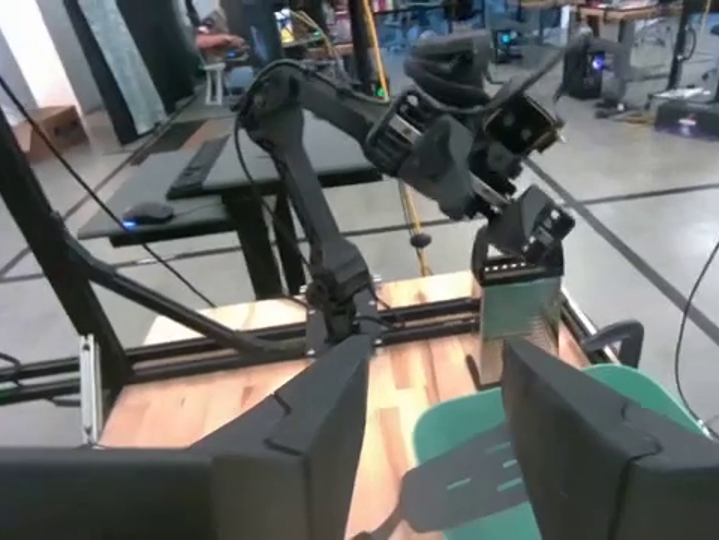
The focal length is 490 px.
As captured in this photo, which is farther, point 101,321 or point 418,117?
point 101,321

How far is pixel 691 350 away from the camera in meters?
1.814

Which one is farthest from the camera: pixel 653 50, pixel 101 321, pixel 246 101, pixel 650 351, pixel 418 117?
pixel 653 50

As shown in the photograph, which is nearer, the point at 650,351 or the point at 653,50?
the point at 650,351

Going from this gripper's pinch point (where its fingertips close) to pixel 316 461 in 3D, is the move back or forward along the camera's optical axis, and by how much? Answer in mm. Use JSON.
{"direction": "back", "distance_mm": 44}

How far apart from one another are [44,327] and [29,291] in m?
0.491

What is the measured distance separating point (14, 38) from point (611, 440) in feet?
20.908

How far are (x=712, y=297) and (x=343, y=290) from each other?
210.3cm

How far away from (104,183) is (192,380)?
13.088ft

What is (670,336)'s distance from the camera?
1.892 metres

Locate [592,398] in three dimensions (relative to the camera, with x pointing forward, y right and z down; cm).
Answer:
(7.2, 3.6, 2.0)

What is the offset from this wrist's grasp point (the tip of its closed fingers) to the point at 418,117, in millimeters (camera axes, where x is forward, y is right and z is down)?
(283, 29, -142)

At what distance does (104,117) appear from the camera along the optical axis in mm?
5595

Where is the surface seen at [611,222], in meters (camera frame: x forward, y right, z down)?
(2.740, 1.485, -0.278)

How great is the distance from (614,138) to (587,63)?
135.4cm

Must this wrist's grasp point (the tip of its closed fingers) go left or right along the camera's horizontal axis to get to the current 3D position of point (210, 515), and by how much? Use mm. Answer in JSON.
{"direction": "left", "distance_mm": 30}

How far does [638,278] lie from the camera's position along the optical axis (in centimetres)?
225.6

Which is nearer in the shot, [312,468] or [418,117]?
[312,468]

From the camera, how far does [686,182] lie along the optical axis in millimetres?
3068

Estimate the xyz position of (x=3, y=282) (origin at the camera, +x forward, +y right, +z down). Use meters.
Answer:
(3.084, -2.138, 0.077)

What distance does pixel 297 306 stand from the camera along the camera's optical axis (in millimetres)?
915

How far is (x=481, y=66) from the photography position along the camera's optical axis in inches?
16.66

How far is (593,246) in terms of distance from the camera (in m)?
2.544

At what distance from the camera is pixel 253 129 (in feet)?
2.184

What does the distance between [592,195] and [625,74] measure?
234.2 centimetres

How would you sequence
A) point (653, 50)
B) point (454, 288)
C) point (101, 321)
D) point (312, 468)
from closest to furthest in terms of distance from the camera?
point (312, 468) → point (101, 321) → point (454, 288) → point (653, 50)

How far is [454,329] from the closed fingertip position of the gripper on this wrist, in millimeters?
702
